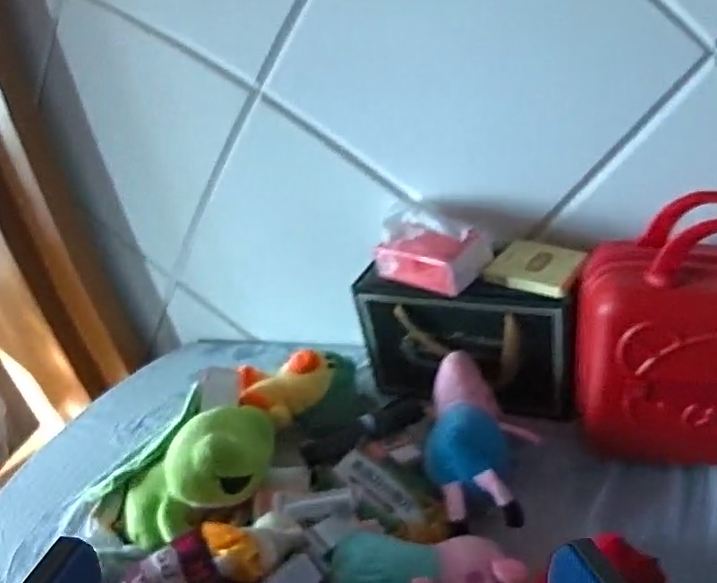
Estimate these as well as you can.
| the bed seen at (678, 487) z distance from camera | 53 centimeters |
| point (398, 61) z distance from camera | 66 centimeters |
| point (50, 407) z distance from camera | 116 centimeters |
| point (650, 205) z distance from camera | 63 centimeters |
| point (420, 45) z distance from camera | 64 centimeters |
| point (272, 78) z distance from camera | 73 centimeters |
